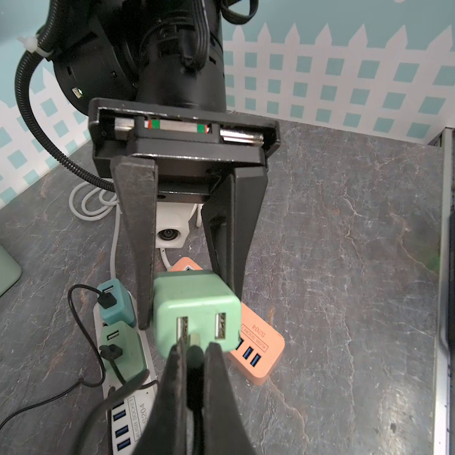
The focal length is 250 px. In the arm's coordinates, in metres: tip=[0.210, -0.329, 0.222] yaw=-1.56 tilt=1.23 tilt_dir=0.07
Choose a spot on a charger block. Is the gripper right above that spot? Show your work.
Charger block: at (196, 311)
Where the gripper would land: (231, 433)
Error right in the image ≈ -0.001 m
Error up in the image ≈ 0.024 m
Image right, in the arm's axes = (cos(yaw), sin(yaw)) = (cos(-1.56), sin(-1.56)) = (0.011, -1.000)
Image up, in the arm's axes = (-sin(yaw), cos(yaw)) = (1.000, 0.011)
Move = error right * image right + error up * image up = -0.001 * (0.011, -1.000) + 0.024 * (1.000, 0.011) = (0.024, 0.001) m
Goal = tip + move = (0.210, -0.329) + (0.024, 0.001) = (0.234, -0.328) m
Length of the move = sqrt(0.024^2 + 0.001^2) = 0.024 m
Lined up (within 0.02 m)? 0.024 >= 0.02, so no
